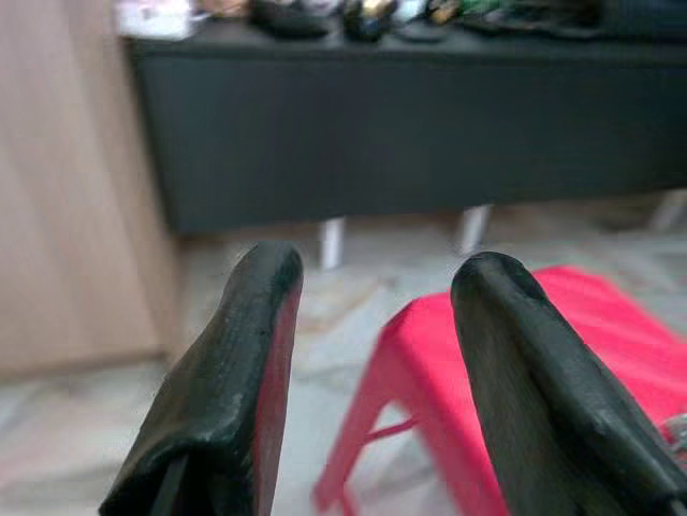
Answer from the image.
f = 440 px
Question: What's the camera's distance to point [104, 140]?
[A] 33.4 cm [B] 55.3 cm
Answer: [B]

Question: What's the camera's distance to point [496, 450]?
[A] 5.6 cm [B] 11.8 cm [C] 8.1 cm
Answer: [C]

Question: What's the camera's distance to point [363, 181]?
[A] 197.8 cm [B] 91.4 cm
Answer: [B]

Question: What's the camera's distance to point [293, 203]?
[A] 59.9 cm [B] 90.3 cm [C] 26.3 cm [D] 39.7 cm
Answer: [B]

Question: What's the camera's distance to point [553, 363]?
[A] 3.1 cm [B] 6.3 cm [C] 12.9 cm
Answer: [B]

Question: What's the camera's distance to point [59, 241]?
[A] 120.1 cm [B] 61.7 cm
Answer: [B]

